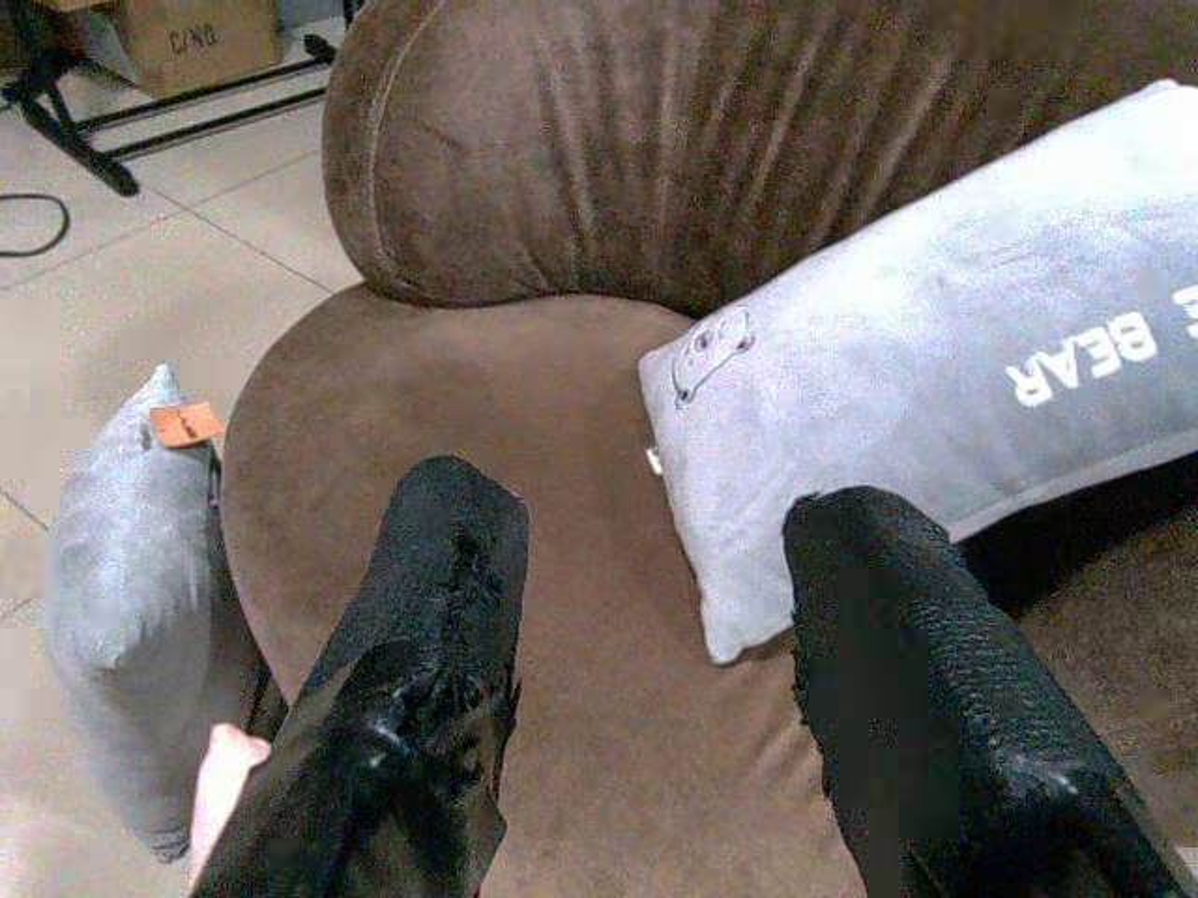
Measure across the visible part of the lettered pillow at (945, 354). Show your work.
Real size ≈ 19.9 cm
Opposite edges: (884, 219), (1015, 509)
Apparent size = sqrt((1015 - 884)^2 + (509 - 219)^2) = 318 px
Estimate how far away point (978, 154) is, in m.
0.575
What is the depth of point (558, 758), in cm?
44.0
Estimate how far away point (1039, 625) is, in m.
0.509
